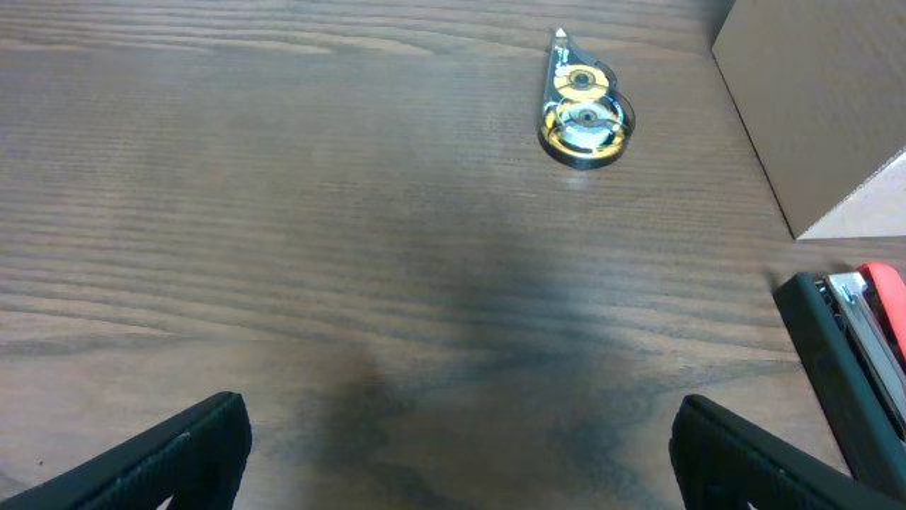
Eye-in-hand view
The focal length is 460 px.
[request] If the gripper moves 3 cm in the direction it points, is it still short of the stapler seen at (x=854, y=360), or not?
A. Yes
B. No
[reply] A
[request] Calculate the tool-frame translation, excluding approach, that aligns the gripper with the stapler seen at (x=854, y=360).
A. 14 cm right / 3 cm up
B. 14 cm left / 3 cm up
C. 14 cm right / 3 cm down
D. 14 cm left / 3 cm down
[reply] C
